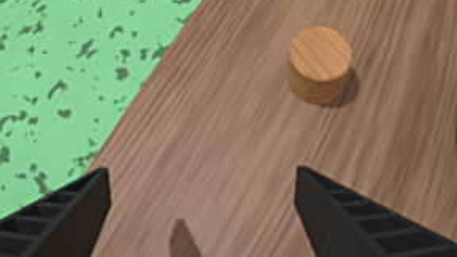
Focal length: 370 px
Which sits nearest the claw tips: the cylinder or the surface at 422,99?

cylinder

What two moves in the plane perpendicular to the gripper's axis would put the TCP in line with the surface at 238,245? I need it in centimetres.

1.6 to the right, then 4.1 down

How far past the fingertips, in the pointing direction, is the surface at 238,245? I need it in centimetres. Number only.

2.9

